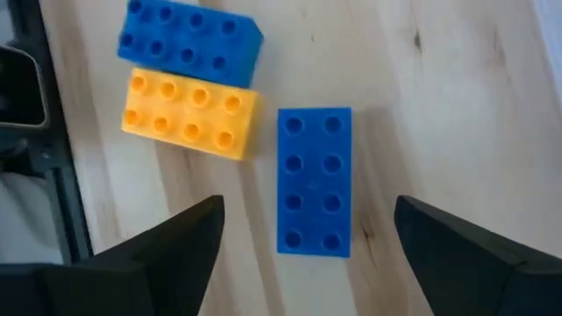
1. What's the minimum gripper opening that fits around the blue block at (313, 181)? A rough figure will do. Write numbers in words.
three centimetres
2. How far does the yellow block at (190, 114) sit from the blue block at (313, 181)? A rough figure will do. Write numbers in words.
six centimetres
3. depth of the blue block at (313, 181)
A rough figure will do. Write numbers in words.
eleven centimetres
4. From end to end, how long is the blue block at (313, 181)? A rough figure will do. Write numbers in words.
six centimetres
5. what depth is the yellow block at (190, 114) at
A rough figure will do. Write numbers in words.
thirteen centimetres
